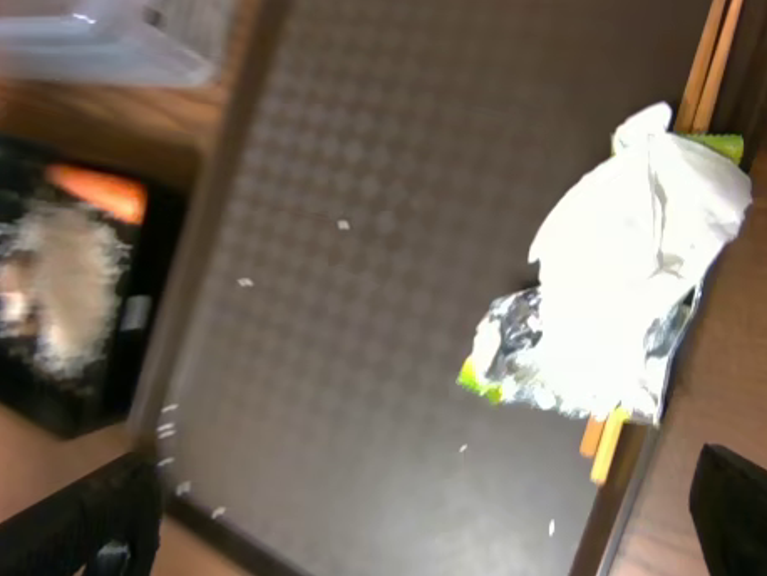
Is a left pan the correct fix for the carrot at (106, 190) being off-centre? Yes
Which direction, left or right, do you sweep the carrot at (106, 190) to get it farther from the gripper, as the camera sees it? Left
